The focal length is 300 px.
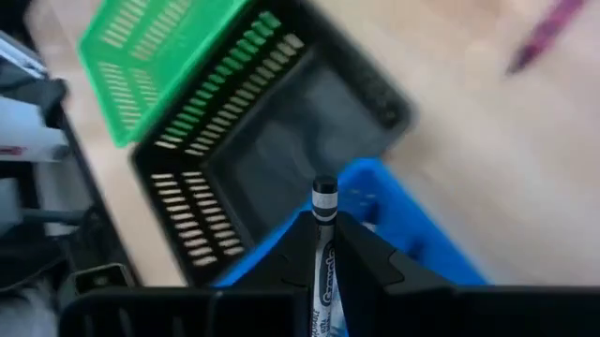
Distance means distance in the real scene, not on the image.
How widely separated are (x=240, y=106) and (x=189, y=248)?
0.335 feet

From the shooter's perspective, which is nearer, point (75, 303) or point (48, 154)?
point (75, 303)

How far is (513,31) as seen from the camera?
152 millimetres

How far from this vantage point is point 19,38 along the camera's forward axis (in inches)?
15.98

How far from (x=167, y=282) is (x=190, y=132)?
135 mm

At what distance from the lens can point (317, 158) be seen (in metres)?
0.197

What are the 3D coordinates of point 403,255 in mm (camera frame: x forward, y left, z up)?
(71, -24, -20)

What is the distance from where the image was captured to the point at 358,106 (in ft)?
0.611

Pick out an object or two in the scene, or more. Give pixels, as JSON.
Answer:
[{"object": "grey crayon", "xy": [322, 245]}]

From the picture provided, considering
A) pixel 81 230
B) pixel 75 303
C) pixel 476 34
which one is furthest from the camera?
pixel 81 230

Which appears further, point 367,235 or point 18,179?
point 18,179

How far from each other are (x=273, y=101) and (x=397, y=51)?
0.088m

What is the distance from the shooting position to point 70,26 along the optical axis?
0.362 meters

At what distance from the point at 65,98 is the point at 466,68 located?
41.8cm

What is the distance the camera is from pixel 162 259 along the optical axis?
263 mm

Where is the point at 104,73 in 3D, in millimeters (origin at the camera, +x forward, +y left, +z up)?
(241, 154, 78)

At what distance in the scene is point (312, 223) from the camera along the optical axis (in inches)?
3.71

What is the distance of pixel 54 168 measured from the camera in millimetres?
1758
